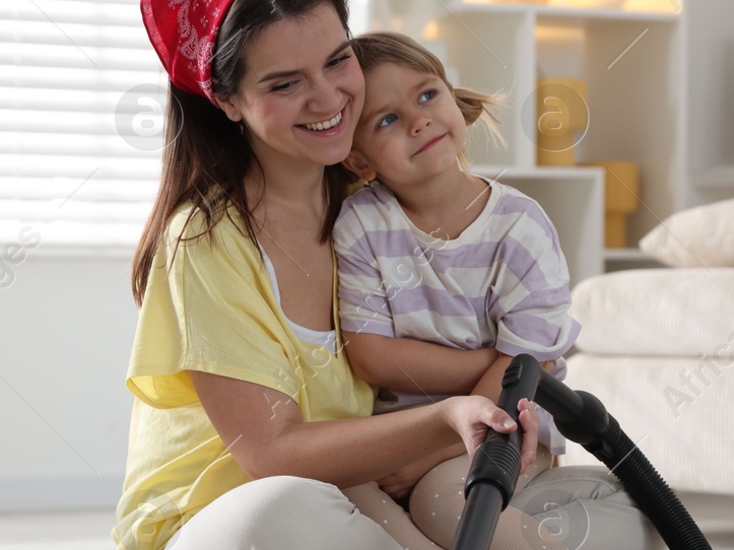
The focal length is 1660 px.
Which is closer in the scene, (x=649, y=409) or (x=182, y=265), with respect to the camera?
(x=182, y=265)

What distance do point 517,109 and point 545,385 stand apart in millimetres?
2245

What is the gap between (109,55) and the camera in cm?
374

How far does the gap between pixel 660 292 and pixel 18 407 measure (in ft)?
4.73

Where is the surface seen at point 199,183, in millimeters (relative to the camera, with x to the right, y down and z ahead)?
(-157, -86, 1552)

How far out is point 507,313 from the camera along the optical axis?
5.21 ft

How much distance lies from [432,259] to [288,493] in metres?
0.31

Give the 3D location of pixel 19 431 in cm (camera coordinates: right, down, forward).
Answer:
(-74, 33, 351)

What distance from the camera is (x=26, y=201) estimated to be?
3.63 meters

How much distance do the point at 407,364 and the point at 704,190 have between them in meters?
2.48

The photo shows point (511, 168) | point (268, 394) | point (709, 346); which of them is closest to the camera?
point (268, 394)

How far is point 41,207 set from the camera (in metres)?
3.64

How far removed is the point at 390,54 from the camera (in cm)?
159

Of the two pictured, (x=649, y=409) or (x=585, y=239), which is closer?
(x=649, y=409)

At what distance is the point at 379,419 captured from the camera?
1.42m

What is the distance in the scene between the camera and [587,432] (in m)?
1.46

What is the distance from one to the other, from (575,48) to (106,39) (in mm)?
1101

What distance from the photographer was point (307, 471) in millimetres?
1448

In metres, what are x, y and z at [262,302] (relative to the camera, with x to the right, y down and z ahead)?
(-0.09, 0.03, 1.50)

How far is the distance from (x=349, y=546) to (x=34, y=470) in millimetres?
2241

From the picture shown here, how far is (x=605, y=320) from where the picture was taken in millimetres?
2911

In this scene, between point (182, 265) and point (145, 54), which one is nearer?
point (182, 265)

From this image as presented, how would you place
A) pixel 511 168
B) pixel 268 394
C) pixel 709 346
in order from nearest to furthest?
1. pixel 268 394
2. pixel 709 346
3. pixel 511 168
